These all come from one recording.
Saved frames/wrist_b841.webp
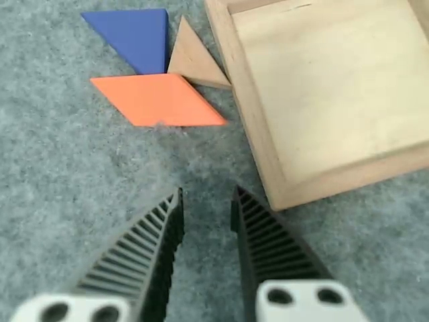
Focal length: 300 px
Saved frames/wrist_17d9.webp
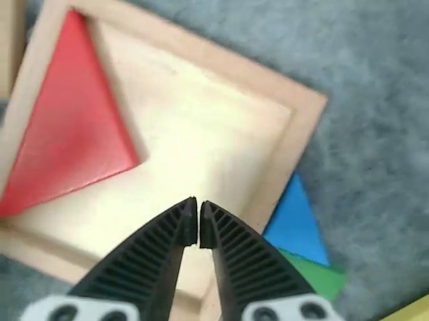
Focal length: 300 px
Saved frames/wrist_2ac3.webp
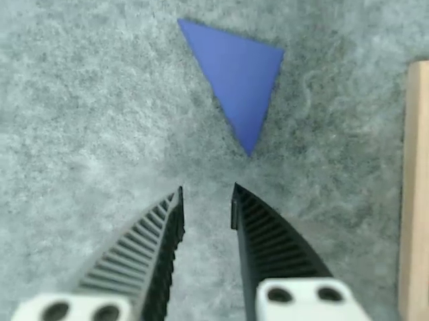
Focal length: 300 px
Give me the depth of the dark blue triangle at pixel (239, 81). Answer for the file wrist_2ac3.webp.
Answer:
12.5 cm
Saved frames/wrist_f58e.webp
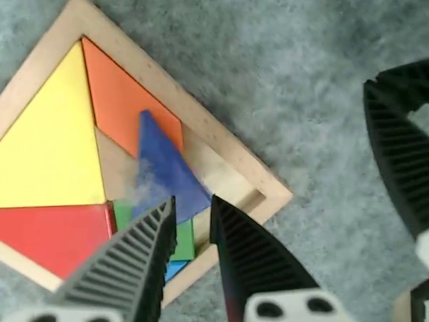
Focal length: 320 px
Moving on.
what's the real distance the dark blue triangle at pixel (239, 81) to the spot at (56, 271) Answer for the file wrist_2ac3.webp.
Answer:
12.2 cm
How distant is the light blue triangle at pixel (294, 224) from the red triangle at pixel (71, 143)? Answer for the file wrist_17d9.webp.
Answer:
10.7 cm
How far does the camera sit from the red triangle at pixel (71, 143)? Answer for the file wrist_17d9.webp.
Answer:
13.4 cm
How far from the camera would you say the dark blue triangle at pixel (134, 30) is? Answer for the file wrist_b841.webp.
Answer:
15.5 cm
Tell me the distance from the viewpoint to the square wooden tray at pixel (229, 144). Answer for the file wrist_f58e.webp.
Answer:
13.6 cm
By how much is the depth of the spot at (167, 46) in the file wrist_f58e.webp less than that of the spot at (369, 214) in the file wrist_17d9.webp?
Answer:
2.4 cm
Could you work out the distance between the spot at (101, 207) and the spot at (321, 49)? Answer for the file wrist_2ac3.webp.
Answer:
12.1 cm
